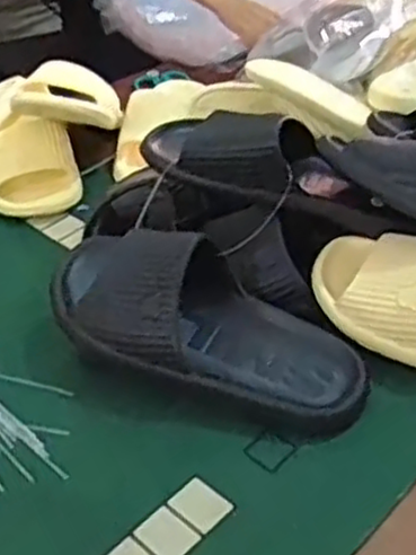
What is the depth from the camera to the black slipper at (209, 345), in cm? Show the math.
Edge pixels: (56, 273), (369, 390)
Physical span parallel to the image plane ≈ 26.2 cm
Span in the image = √((369 − 56)² + (390 − 273)²) = 334 px
Focal length ≈ 800 px
Distance from the camera = focal length × physical span ÷ span in the image = 800 × 26.2 ÷ 334 = 62.8 cm
